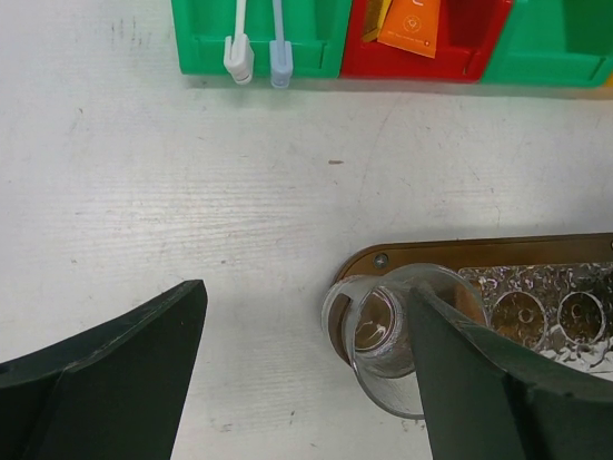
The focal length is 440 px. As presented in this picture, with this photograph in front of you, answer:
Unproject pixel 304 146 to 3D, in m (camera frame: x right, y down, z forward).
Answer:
(-0.002, -0.069, 0.366)

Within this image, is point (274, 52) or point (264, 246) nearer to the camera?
point (274, 52)

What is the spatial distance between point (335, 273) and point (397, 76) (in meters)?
0.167

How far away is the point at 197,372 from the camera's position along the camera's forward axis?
340 millimetres

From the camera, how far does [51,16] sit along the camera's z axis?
0.340 m

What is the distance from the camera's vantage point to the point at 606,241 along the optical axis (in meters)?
0.377

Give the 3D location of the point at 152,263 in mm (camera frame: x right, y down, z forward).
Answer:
(-119, 26, 341)

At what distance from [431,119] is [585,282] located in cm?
18.2

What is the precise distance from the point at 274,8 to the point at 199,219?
0.550ft

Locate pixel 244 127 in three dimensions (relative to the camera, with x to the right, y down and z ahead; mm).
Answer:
(-50, -83, 359)

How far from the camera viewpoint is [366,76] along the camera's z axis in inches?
13.72

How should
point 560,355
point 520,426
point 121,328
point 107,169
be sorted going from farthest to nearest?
1. point 107,169
2. point 560,355
3. point 121,328
4. point 520,426

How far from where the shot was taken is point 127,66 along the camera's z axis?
1.139ft

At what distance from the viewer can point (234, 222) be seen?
0.353 m

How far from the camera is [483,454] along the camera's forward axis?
7.7 centimetres

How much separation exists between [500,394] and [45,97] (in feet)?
1.223

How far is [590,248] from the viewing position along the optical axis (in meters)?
0.373

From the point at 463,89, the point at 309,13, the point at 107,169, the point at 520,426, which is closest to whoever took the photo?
the point at 520,426

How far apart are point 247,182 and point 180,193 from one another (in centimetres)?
5.3

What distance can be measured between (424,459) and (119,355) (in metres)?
0.354

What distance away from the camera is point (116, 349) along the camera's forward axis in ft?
0.290

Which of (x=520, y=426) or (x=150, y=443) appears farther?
(x=150, y=443)

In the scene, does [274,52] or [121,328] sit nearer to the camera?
[121,328]
